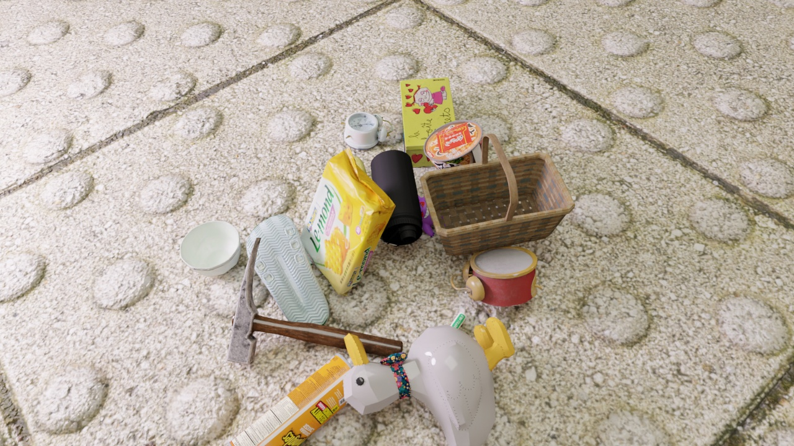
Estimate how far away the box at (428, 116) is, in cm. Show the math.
Opposite edges: (422, 78), (429, 166)
Real size parallel to the image plane ≈ 20.1 cm
Size in pixels = sqrt((429 - 422)^2 + (166 - 78)^2) = 88 px
Focal length ≈ 570 px
Distance = focal length * real size / size in pixels = 570 * 20.1 / 88 = 130.2 cm
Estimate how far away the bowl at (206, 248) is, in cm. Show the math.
Opposite edges: (179, 248), (240, 248)
Real size parallel to the image plane ≈ 11.9 cm
Size in pixels = 240 - 179 = 61 px
Distance = focal length * real size / size in pixels = 570 * 11.9 / 61 = 111.2 cm
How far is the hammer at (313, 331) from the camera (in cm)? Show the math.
Opposite edges: (254, 240), (402, 349)
Real size parallel to the image plane ≈ 32.0 cm
Size in pixels = sqrt((402 - 254)^2 + (349 - 240)^2) = 184 px
Distance = focal length * real size / size in pixels = 570 * 32.0 / 184 = 99.1 cm
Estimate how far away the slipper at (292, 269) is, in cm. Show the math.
Opposite edges: (272, 216), (318, 324)
Real size parallel to the image plane ≈ 22.2 cm
Size in pixels = sqrt((318 - 272)^2 + (324 - 216)^2) = 117 px
Distance = focal length * real size / size in pixels = 570 * 22.2 / 117 = 108.2 cm
